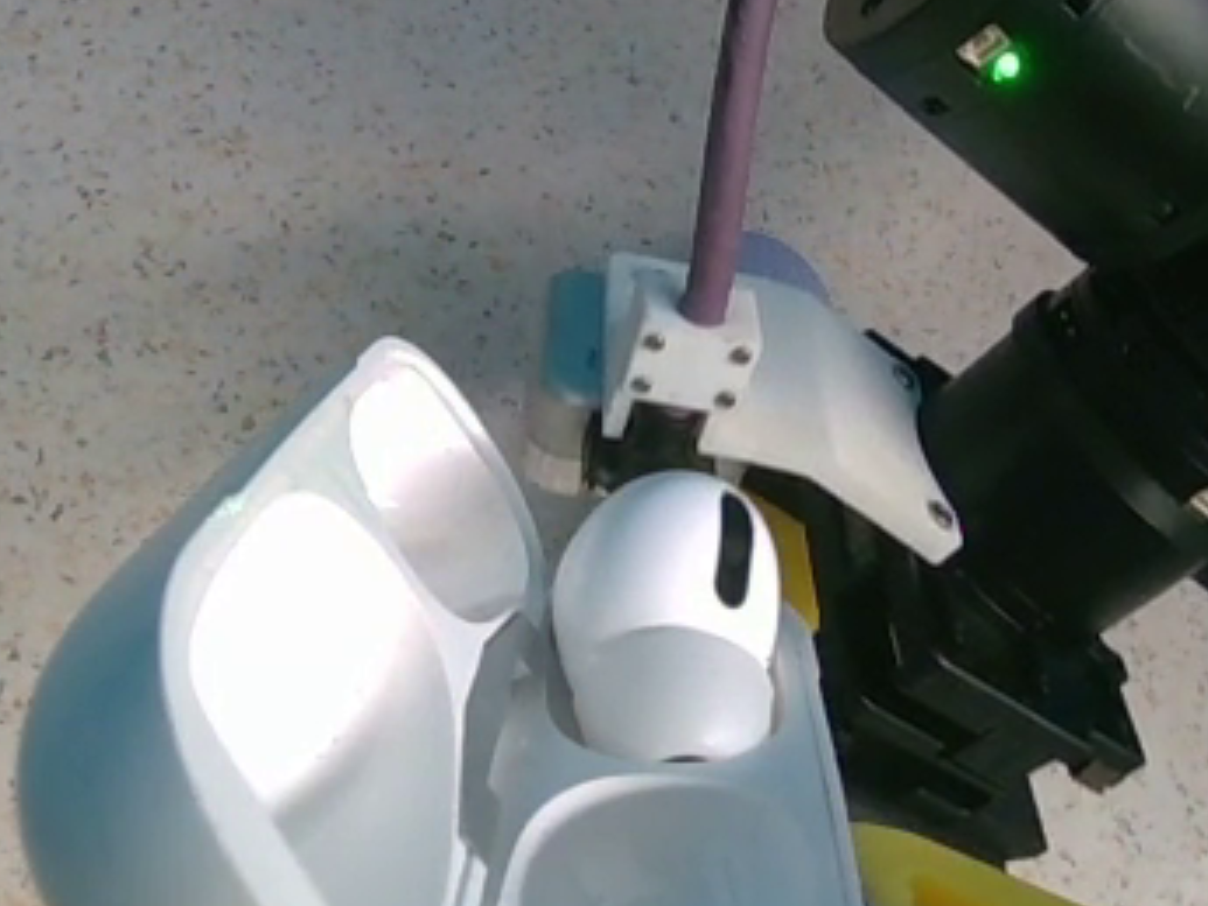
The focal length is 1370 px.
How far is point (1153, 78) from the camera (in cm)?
19.0
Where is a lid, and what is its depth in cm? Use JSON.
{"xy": [355, 589], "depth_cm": 7.1}
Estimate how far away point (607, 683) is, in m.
0.080
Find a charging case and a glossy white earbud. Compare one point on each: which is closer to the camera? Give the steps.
Charging case: pixel (316, 799), depth ≈ 6.1 cm
Glossy white earbud: pixel (667, 585), depth ≈ 8.4 cm
Depths: 6.1 < 8.4
Closer to the camera: charging case
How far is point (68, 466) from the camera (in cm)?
30.0
